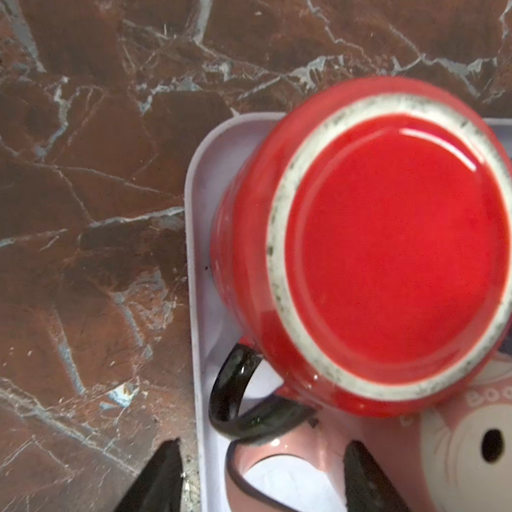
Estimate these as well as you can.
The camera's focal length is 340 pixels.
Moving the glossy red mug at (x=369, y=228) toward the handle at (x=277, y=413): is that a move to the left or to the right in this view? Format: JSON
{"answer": "left"}

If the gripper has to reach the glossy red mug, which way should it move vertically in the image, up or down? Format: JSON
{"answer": "up"}

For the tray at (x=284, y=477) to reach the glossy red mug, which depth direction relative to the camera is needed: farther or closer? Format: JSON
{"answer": "closer"}

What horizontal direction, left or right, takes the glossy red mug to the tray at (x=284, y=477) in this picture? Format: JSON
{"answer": "left"}

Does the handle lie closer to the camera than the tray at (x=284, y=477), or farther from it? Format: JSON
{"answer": "closer"}

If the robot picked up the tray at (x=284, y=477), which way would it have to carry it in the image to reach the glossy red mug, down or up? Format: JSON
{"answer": "up"}

